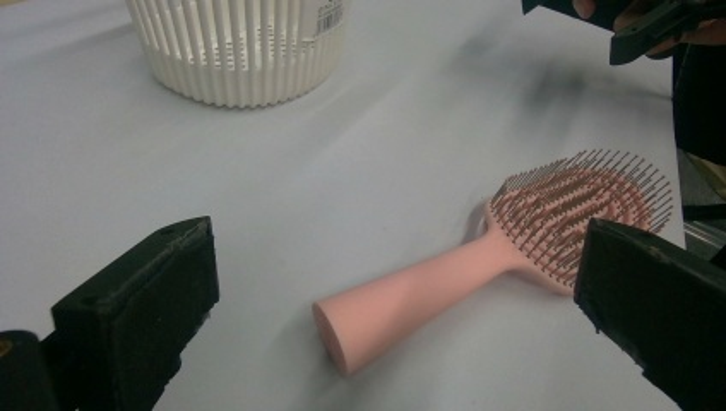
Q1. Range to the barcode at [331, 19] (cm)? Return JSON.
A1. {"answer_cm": 24.0}

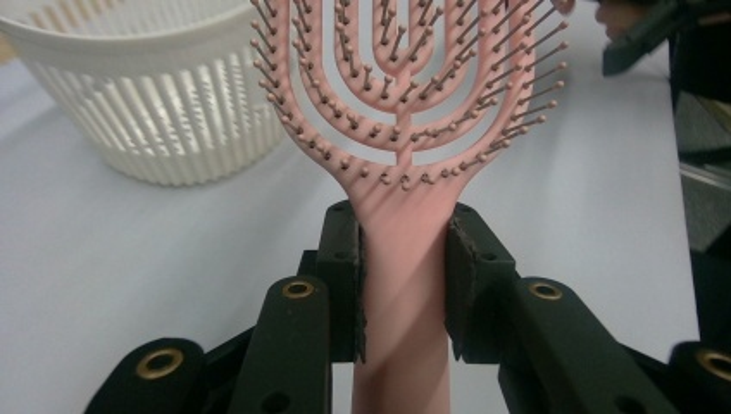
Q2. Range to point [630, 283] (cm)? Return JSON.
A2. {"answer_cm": 22.3}

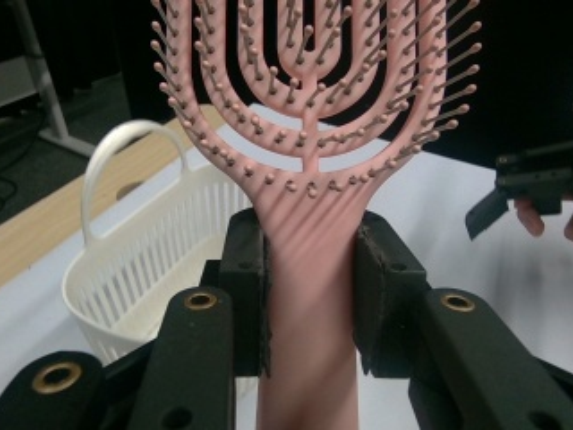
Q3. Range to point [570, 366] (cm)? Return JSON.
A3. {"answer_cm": 30.7}

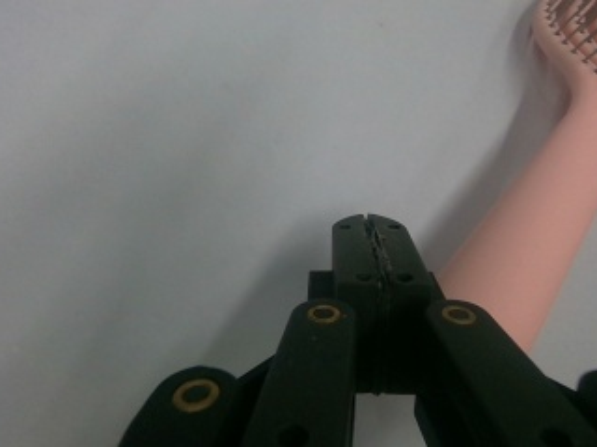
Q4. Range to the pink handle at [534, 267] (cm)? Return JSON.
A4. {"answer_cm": 9.2}

